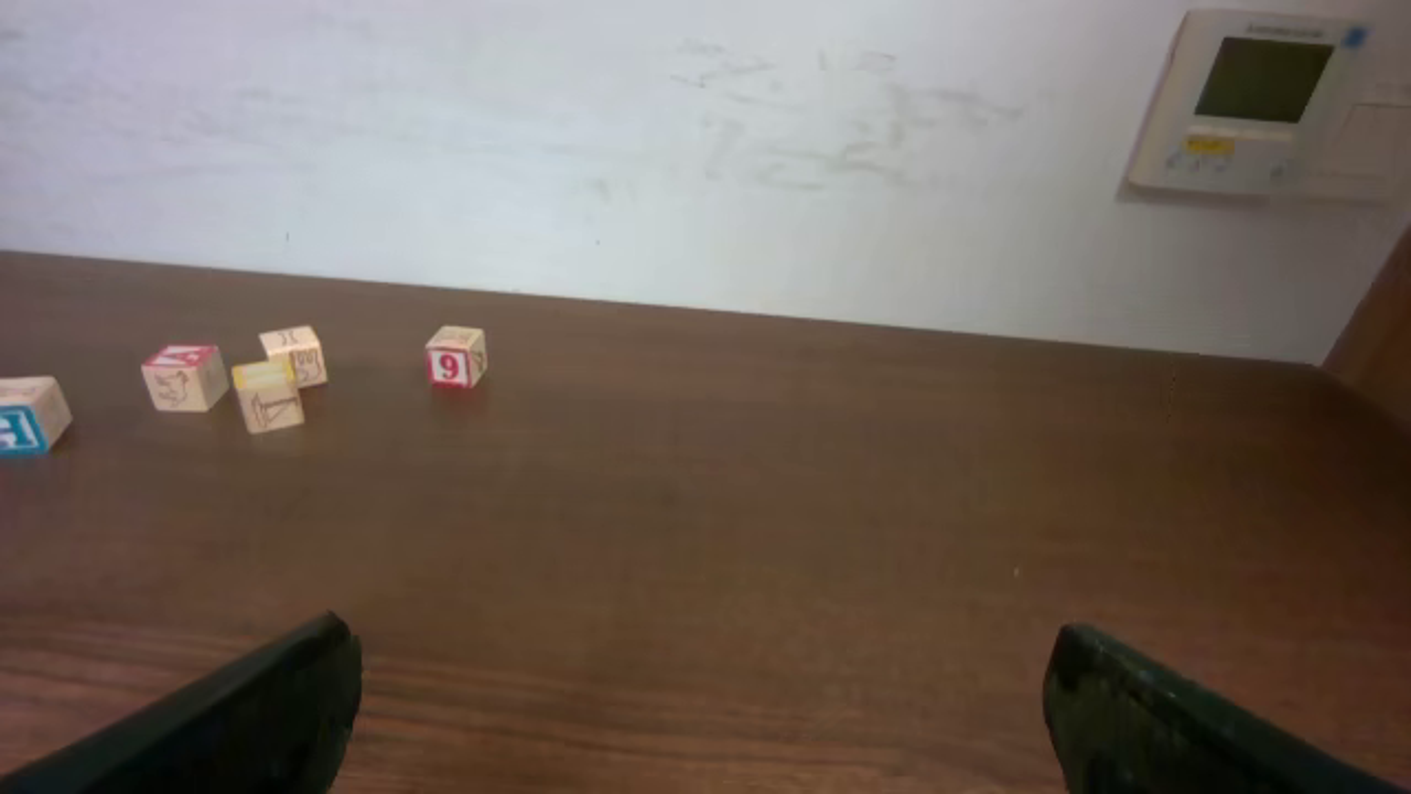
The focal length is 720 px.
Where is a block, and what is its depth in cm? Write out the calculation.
Pixel: (184, 373)
Edges: (185, 345), (185, 411)
Apparent size = 411 - 345 = 66 px
Actual size ≈ 4.0 cm
Depth = focal length · actual size / apparent size = 720 · 4.0 / 66 = 43.6 cm
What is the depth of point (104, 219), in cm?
59.9
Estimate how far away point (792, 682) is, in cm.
29.7
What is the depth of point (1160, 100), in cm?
53.0
